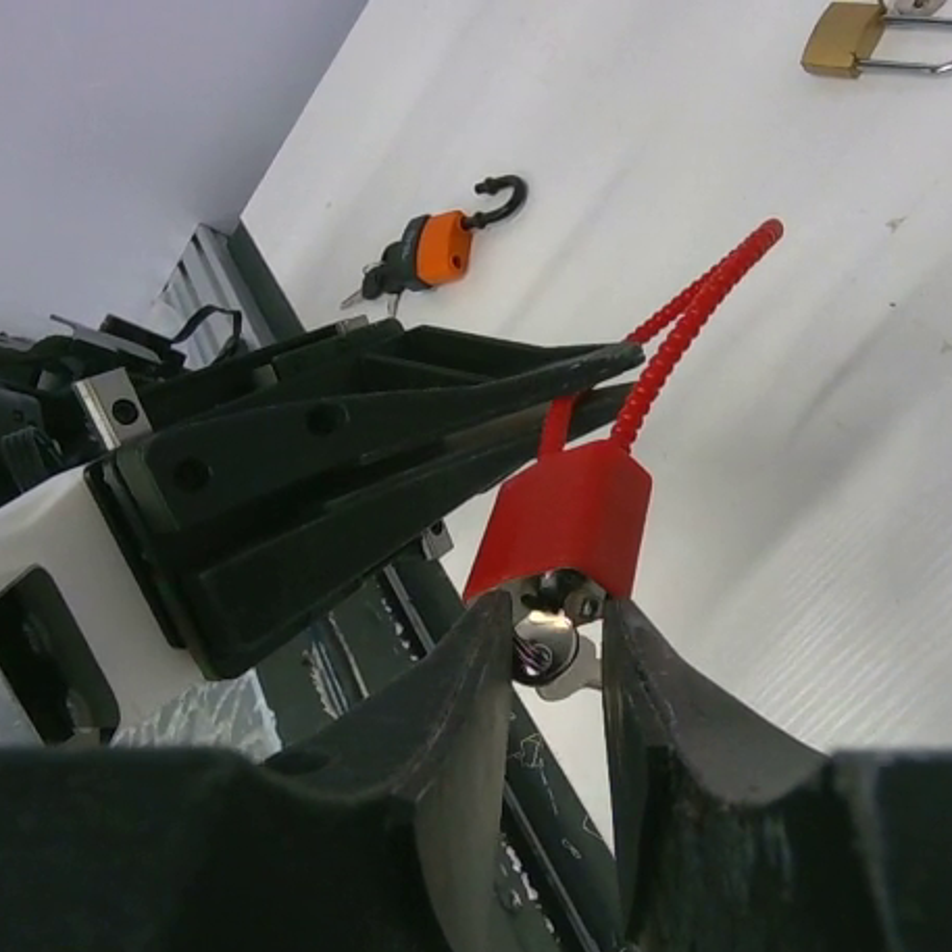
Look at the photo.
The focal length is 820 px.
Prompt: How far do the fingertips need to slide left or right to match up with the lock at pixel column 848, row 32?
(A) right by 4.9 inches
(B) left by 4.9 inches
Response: A

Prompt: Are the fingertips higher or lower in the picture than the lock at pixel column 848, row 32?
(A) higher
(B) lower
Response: B

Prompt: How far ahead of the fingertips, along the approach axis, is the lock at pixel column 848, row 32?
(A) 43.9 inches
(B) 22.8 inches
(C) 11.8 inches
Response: C

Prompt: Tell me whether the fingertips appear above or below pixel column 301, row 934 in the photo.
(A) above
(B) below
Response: A

